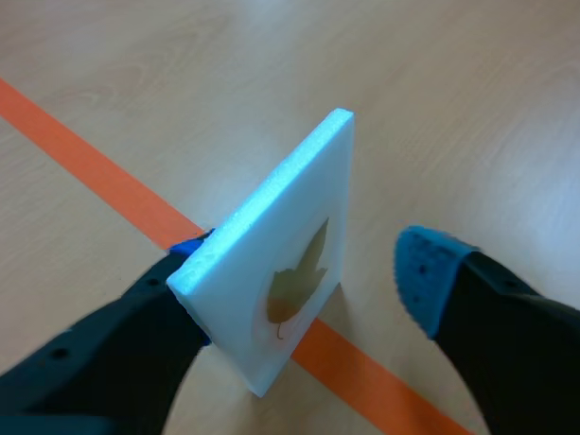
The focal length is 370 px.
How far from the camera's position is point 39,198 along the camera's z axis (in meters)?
0.191

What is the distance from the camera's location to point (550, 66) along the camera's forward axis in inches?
8.93

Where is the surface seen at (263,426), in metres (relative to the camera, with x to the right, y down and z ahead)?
(-0.010, 0.075, 0.131)

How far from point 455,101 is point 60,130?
0.754 feet

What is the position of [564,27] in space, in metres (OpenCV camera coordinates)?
(0.182, -0.126, 0.247)

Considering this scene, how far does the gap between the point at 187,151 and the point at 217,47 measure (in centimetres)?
9.3

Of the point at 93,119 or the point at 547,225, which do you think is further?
the point at 93,119

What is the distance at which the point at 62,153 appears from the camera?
0.206 m

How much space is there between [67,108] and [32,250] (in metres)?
0.098

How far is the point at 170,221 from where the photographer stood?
7.06 inches

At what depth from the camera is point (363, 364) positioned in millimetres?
141

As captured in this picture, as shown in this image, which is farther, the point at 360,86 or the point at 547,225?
the point at 360,86

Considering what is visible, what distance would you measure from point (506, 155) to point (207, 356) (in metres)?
0.175

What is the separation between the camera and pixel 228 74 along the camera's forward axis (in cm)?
23.6

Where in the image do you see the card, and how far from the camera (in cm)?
[269,277], 10.0 cm

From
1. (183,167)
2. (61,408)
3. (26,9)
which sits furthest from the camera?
(26,9)

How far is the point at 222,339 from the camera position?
9.2 centimetres

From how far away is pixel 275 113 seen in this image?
0.216 meters
